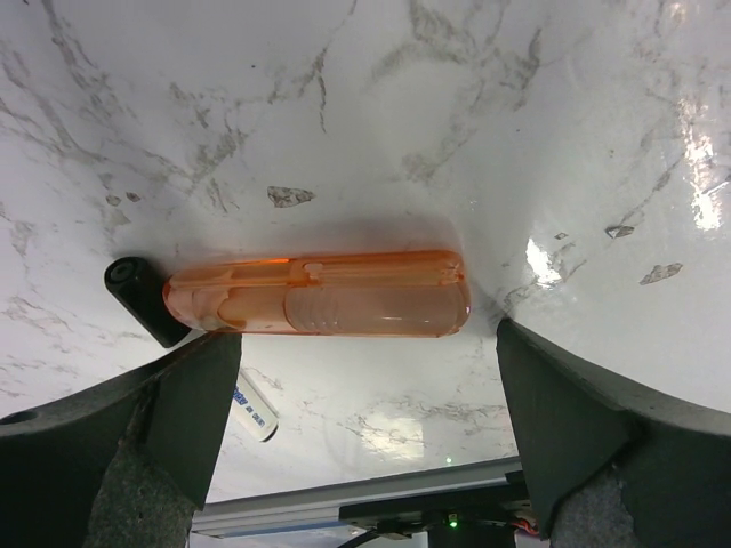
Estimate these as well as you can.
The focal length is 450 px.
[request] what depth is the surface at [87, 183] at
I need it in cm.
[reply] Approx. 10.5 cm.
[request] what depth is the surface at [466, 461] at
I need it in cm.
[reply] Approx. 26.4 cm.
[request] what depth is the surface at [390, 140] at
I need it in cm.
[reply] Approx. 9.4 cm.
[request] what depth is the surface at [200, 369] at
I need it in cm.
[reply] Approx. 11.6 cm.
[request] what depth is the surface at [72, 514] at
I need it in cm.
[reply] Approx. 6.8 cm.
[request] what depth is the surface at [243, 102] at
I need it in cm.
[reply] Approx. 8.8 cm.
